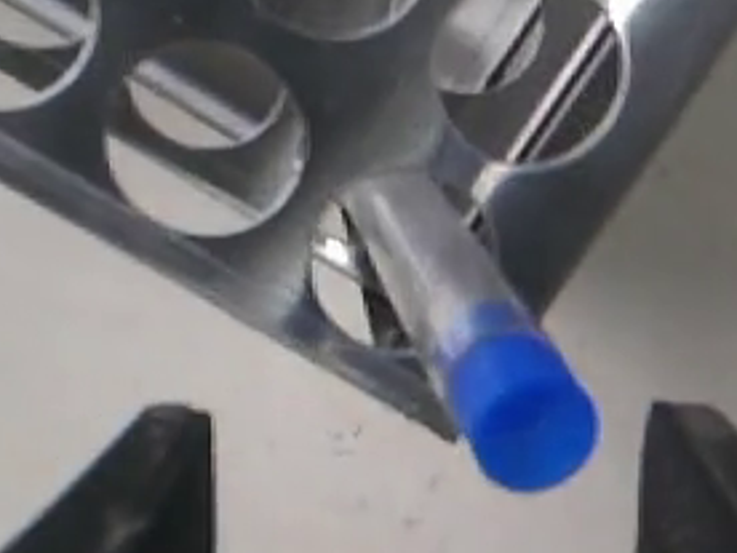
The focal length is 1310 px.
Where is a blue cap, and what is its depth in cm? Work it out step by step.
Location: (524, 410)
Endpoints: (486, 340), (563, 483)
Apparent span = √((563 − 486)² + (483 − 340)²) = 162 px
True span ≈ 1.3 cm
Distance from the camera = focal length × true span ÷ apparent span = 1310 × 1.3 ÷ 162 = 10.5 cm
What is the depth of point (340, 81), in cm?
14.5
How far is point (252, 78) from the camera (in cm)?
15.0
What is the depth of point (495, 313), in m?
0.12
